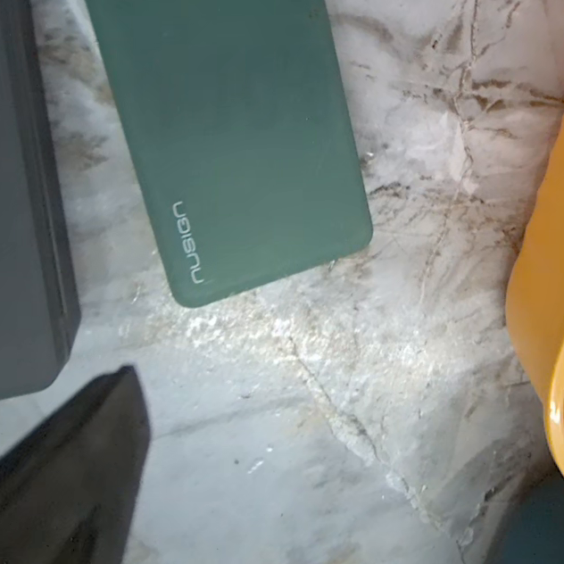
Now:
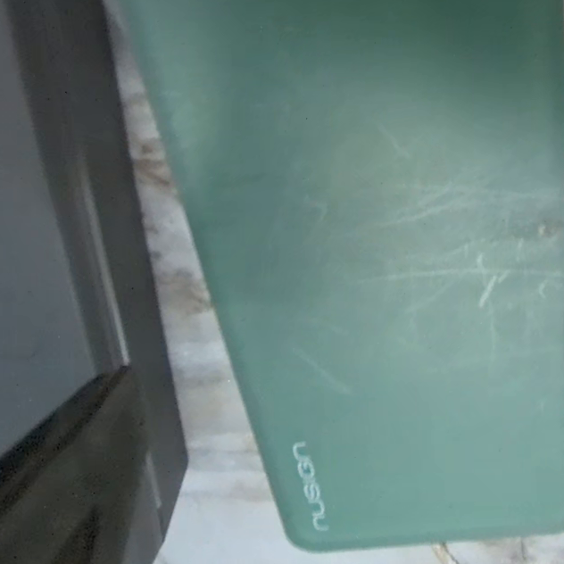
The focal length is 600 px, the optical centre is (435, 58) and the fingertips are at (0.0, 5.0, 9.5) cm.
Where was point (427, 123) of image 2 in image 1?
out of view
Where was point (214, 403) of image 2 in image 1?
[103, 252]
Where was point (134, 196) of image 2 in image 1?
[40, 76]
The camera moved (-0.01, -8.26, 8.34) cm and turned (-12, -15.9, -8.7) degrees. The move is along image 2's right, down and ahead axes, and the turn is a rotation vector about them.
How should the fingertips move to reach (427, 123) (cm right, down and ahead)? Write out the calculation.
Match in image 1: out of view, so can't triangulate
Depth by eye: about 10.0 cm
Right of the camera = (x - centre x) * depth / focal length = (427 - 435) * 10.0 / 600 = -0.1 cm
Down from the camera = (y - centre y) * depth / focal length = (123 - 58) * 10.0 / 600 = 1.1 cm
From the fingertips = (right, down, depth) - fingertips = (-0.1, 1.1, 10.0) - (0.0, 5.0, 9.5) = (-0.1, -3.9, 0.5) cm
Between the fingers? no
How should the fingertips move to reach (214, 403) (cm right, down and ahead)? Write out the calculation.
Match in image 1: (103, 252)
Lens distortion: small
Corrected for the turn = (103, 252) rotated by (12, 15.9, 8.7) degrees = (290, 74)
Shift in y = 74 - 403 = -329 px
Pixels from centre = 74 - 58 = 16 px
Depth = (focal length * move down - pixels from centre * move ahead) / shift = (600 * (-8.26) - 16 * 8.34) / (-329) = (-4956 - 133.44) / (-329) = -5089.44 / (-329) = 15.5 cm
Right of the camera: about -5.7 cm
Down from the camera: about 8.3 cm
From the fingertips = (right, down, depth) - fingertips = (-5.7, 8.3, 15.5) - (0.0, 5.0, 9.5) = (-5.7, 3.3, 6.0) cm
Between the fingers? no
